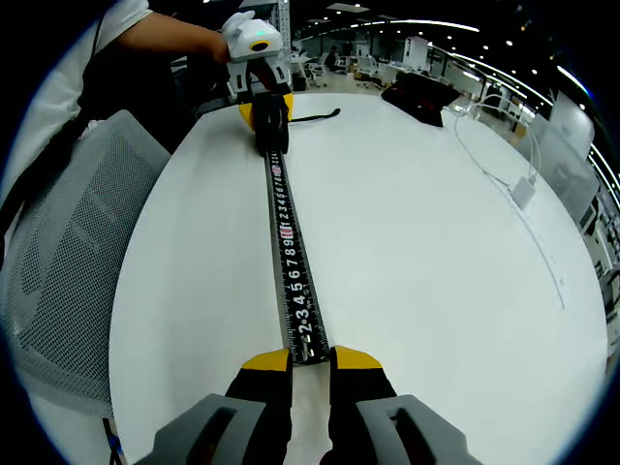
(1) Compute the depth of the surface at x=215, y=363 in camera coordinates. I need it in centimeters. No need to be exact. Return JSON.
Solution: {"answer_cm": 12}
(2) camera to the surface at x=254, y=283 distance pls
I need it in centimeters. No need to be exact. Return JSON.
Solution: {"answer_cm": 16}
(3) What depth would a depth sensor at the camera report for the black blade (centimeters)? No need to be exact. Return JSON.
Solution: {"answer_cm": 15}
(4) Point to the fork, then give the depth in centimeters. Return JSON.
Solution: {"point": null, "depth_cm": null}
